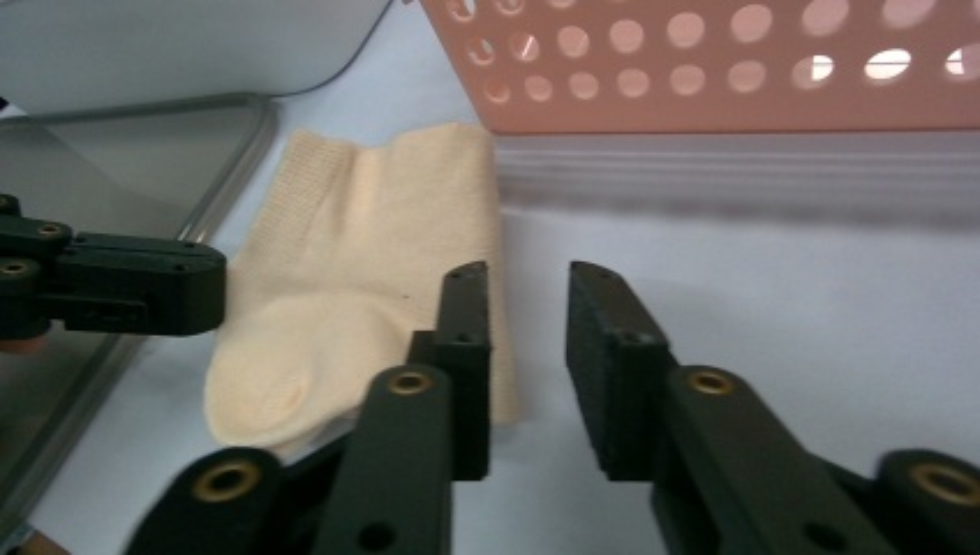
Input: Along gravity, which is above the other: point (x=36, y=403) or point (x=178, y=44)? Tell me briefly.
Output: Point (x=178, y=44) is higher.
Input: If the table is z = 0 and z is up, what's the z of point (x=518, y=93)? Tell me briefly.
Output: It's 2.0 centimeters up.
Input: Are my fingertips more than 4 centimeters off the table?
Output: nope
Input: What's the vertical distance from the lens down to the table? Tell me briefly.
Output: It's 12.1 centimeters up.
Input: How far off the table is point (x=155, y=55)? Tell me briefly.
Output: It's 3.7 centimeters up.
